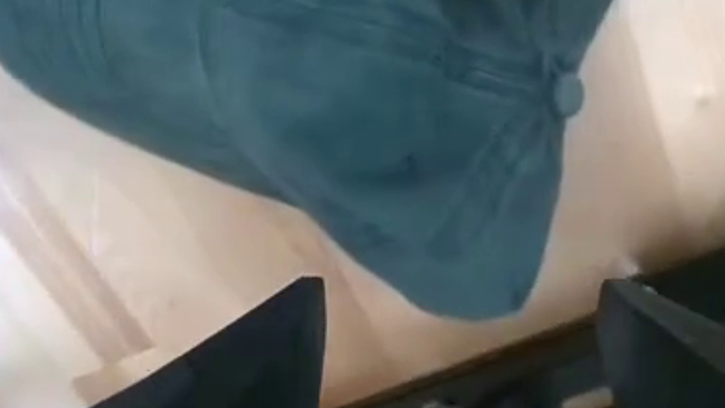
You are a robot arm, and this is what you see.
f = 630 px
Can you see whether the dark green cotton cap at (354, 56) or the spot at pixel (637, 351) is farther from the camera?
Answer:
dark green cotton cap at (354, 56)
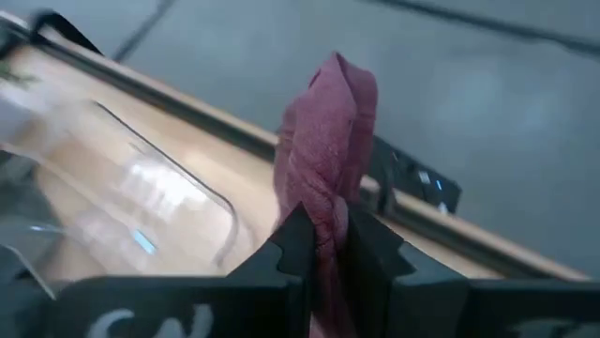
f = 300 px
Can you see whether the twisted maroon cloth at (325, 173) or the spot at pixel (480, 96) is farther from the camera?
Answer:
spot at pixel (480, 96)
